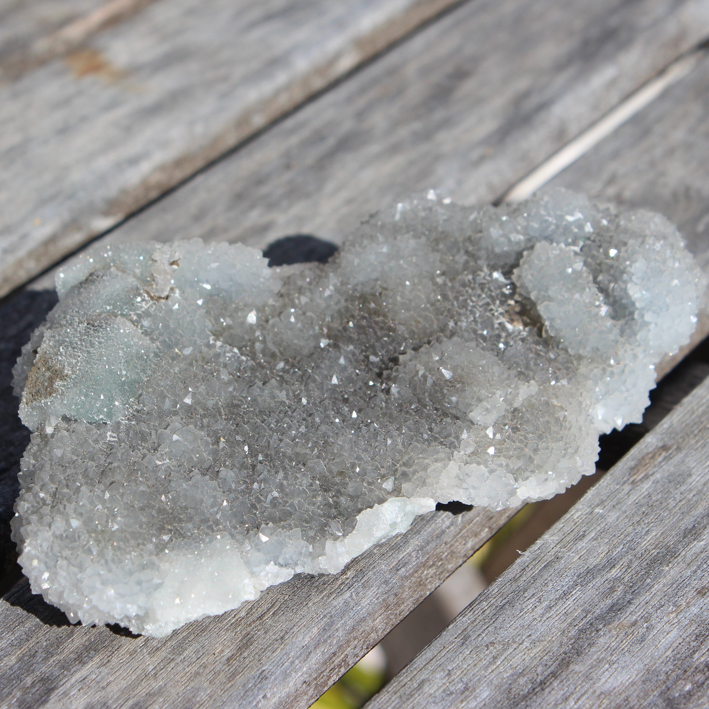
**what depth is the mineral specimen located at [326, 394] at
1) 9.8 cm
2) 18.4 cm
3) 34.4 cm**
2

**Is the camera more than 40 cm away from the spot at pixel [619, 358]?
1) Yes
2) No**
2

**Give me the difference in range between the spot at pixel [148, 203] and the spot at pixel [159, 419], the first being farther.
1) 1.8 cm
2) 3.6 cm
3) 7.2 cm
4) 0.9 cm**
3

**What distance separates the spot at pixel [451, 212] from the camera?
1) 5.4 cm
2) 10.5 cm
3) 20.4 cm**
3

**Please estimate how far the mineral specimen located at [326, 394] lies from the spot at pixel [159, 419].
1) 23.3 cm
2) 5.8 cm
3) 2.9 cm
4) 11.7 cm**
3

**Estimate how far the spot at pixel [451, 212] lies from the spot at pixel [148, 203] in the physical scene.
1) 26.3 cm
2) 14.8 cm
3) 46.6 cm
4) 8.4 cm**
4

